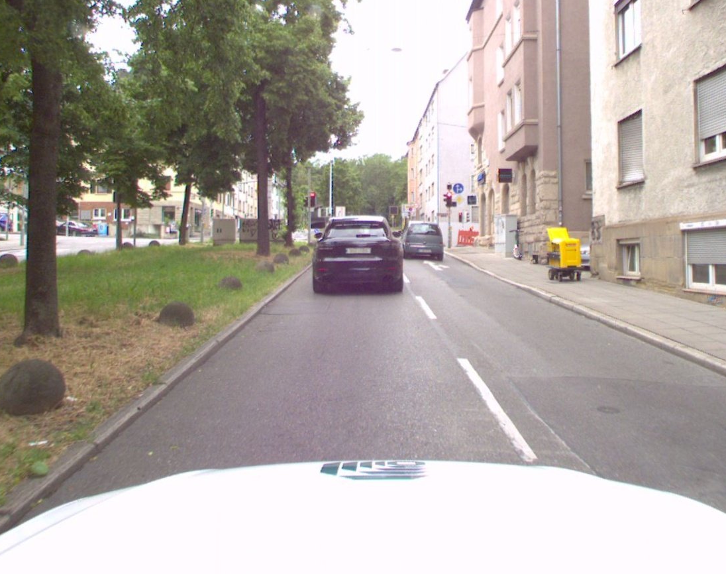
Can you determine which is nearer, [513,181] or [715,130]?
[715,130]

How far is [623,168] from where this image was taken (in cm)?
1618

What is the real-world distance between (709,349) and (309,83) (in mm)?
16069

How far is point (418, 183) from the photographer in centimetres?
7874

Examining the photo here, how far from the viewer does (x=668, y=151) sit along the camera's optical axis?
13.6 metres

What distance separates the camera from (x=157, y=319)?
9081 millimetres

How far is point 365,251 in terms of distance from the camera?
522 inches

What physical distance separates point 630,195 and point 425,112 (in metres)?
54.1

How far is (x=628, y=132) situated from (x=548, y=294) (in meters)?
5.05

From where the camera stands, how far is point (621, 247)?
16426 millimetres

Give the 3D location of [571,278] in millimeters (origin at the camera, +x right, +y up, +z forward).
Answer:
(5664, 310, 17459)

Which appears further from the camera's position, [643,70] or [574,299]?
[643,70]

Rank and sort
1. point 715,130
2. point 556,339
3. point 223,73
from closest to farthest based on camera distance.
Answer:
point 556,339
point 223,73
point 715,130

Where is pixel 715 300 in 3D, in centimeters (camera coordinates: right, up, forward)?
(648, -20, 1188)

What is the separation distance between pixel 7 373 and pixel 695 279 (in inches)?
482

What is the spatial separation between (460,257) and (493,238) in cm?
694

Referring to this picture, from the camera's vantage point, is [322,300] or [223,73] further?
[322,300]

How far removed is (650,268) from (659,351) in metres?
6.74

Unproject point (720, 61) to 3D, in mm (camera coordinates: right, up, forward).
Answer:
(6597, 4110, 11446)

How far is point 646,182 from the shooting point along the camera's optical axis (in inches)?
578

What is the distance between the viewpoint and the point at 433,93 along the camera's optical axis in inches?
2318

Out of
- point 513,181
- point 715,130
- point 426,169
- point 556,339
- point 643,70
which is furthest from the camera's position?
point 426,169

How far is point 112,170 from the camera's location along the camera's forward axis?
20969 mm
